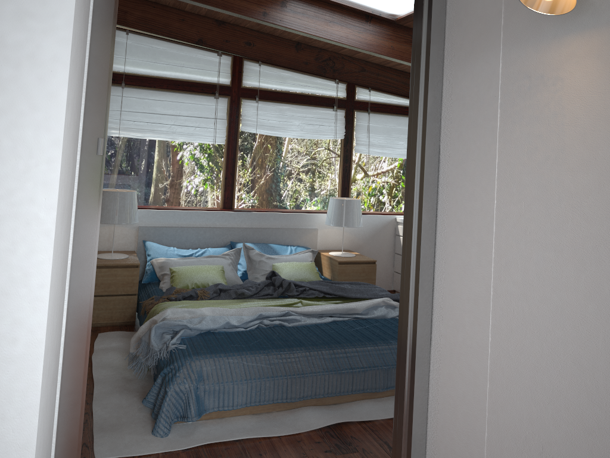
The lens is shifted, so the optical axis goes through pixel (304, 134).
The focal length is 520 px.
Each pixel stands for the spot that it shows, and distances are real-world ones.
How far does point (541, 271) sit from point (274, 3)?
3.53 m

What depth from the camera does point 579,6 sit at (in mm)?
1090

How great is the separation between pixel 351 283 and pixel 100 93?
145 inches

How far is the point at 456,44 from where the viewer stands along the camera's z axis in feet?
4.79

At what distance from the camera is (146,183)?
5176 mm

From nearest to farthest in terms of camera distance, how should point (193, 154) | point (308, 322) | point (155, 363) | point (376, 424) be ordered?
1. point (376, 424)
2. point (155, 363)
3. point (308, 322)
4. point (193, 154)

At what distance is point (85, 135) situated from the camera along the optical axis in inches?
44.9

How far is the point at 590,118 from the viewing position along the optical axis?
3.42 feet

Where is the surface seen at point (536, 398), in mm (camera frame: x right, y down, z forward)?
(496, 565, 1113)

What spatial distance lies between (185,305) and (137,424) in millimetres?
1000

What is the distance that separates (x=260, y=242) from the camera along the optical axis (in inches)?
213

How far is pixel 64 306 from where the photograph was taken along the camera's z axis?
107cm

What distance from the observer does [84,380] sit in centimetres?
115

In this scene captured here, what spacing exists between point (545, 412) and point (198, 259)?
12.9 feet

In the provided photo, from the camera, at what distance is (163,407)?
2.69 metres

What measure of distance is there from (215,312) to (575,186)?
302 cm

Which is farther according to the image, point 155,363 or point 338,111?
point 338,111

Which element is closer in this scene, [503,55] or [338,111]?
[503,55]

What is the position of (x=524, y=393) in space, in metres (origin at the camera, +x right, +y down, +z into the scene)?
(0.48, 0.57, 1.14)

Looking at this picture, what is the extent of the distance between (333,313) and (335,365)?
0.73 meters

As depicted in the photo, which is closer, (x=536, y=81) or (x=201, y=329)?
(x=536, y=81)

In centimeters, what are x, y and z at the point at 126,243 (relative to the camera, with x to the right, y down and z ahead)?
(-170, 104, 496)

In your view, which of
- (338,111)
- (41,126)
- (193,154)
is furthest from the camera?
(338,111)
